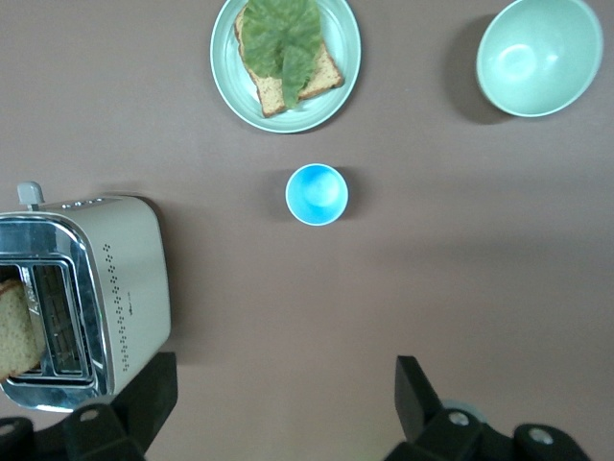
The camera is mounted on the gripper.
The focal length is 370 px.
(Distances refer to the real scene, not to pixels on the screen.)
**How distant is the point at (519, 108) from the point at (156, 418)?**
As the crow flies, the point at (156, 418) to the point at (519, 108) is 511 millimetres.

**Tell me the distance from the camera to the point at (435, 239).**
Measured from the camera, the point at (435, 239) is 541 millimetres away.

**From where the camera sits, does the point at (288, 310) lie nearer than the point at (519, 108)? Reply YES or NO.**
NO

